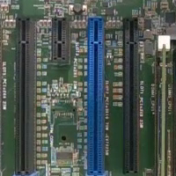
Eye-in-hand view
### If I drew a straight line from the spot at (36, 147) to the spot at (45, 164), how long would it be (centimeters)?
1.1 centimeters

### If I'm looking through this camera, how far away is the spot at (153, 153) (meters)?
0.202 meters

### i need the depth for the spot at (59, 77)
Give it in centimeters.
21.1 centimeters

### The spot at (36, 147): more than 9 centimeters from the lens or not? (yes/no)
yes

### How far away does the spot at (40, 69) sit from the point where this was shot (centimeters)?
21.3 centimeters

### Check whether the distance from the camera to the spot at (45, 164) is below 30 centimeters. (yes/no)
yes

